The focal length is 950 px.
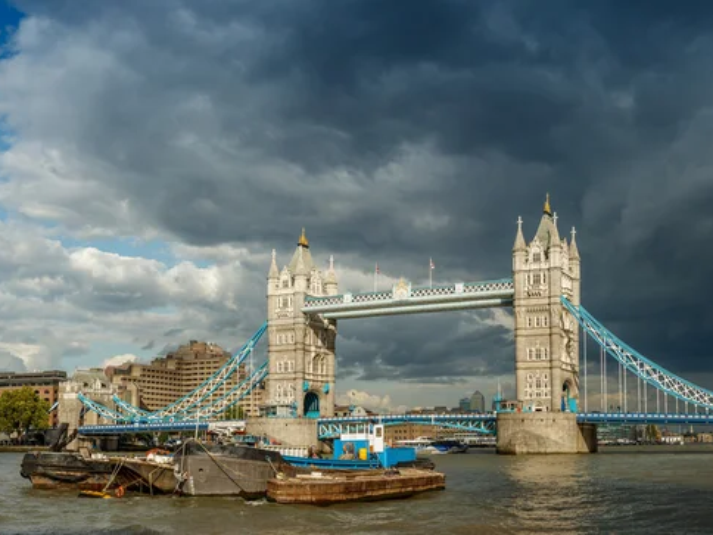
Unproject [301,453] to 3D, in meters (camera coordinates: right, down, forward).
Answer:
(-3.53, 11.88, 60.61)

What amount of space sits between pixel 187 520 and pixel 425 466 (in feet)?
71.8

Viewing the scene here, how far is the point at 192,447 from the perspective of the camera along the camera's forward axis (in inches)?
1930

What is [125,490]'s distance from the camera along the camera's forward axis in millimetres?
51676

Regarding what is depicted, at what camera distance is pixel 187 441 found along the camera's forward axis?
49.4m

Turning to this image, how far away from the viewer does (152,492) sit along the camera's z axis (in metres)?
50.1

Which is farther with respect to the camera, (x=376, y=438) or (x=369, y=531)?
(x=376, y=438)

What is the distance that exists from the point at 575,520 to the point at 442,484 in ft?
52.2

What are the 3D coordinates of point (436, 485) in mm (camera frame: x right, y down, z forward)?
(4579, 12475, 54436)

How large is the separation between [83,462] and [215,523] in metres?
18.3

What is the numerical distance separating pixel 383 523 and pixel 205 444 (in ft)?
43.6

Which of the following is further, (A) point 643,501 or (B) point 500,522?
(A) point 643,501

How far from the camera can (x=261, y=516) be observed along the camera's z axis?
4142 cm

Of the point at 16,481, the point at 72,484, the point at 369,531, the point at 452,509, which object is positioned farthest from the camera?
the point at 16,481

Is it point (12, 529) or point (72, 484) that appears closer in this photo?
point (12, 529)

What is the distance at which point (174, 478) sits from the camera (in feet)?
163

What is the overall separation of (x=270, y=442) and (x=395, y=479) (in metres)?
23.6

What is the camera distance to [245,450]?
4972cm

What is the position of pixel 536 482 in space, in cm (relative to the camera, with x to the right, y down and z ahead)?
(1139, 1361, 6039)

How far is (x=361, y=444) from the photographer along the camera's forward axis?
2265 inches

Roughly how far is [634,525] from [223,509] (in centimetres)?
1825

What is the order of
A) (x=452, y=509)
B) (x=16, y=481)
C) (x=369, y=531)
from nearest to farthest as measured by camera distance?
(x=369, y=531) → (x=452, y=509) → (x=16, y=481)

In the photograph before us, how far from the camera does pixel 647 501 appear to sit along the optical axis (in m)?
48.3
